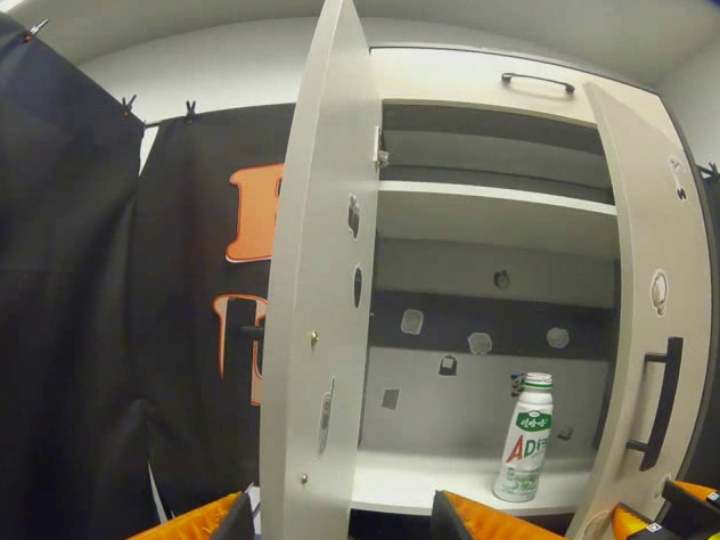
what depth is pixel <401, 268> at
It's 0.696 metres away.
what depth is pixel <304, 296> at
It's 0.180 metres away.
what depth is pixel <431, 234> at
It's 0.662 metres away.
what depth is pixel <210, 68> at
It's 1.022 metres away.
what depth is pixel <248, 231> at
It's 0.886 metres away.
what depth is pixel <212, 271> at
It's 0.877 metres away.
